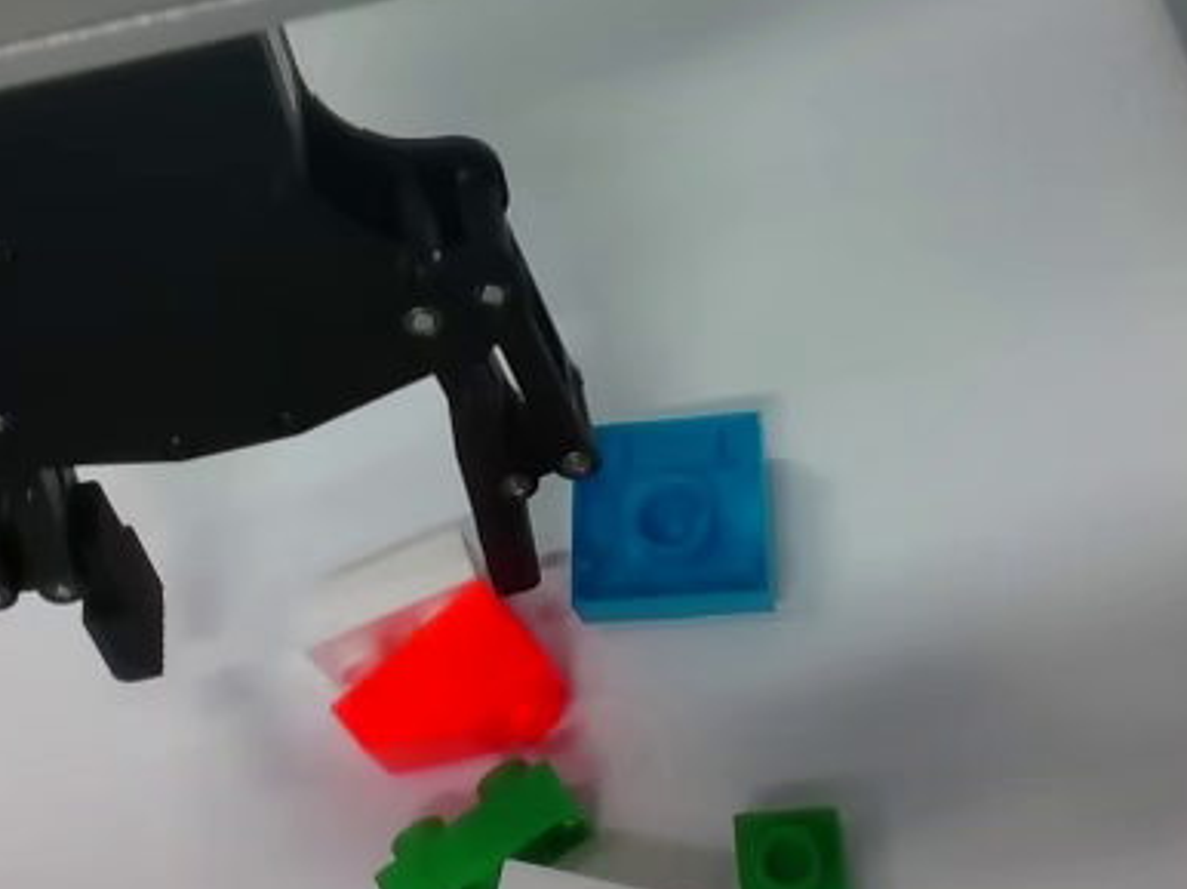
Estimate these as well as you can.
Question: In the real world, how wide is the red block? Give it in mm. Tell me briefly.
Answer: About 31 mm, judging by the image.

